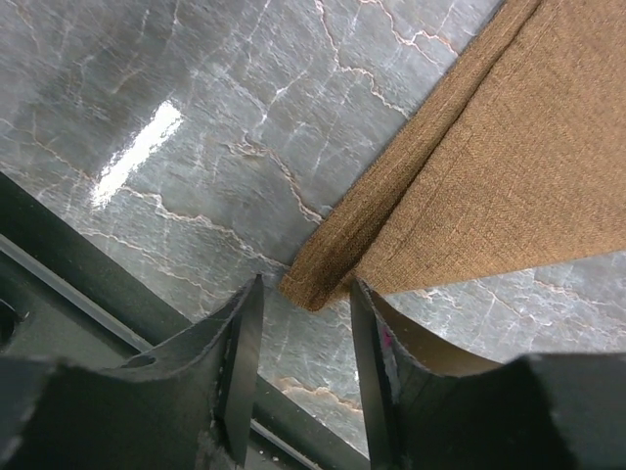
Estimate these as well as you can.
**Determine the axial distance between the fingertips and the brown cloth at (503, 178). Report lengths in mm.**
53mm

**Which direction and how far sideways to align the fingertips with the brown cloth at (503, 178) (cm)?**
right: 9.2cm

